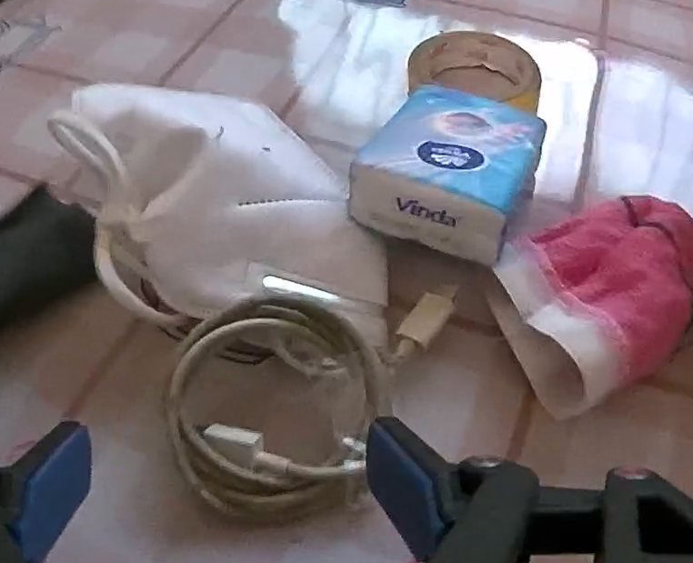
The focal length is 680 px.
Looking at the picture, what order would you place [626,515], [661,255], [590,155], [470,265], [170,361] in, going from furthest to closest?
[590,155] → [470,265] → [170,361] → [661,255] → [626,515]

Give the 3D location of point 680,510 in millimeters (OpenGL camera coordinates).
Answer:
(46, -30, -80)

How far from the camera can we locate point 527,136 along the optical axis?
0.238 m

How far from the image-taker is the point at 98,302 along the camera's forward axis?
0.757 ft

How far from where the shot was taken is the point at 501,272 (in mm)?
215

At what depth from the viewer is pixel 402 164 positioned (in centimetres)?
22.0

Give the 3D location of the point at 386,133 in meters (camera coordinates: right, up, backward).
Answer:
(0.015, 0.051, -0.235)

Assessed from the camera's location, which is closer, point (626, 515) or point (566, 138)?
point (626, 515)

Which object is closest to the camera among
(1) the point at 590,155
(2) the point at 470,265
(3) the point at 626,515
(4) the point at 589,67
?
(3) the point at 626,515

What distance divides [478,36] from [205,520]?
242 mm

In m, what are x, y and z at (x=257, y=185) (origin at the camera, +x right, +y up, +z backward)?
(-0.028, 0.030, -0.213)

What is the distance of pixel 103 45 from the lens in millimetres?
334

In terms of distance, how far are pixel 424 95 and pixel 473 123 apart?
2.5cm

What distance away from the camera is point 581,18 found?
34.2cm

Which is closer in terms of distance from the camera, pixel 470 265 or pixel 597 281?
pixel 597 281

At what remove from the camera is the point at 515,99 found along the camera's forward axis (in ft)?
0.920

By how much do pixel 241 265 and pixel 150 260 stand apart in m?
0.028

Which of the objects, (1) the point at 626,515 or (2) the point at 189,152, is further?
(2) the point at 189,152

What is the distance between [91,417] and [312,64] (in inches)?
7.79

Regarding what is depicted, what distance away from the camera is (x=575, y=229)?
211 millimetres

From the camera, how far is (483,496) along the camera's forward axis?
0.291ft

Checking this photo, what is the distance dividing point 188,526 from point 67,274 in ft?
0.333

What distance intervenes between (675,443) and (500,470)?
0.127 m
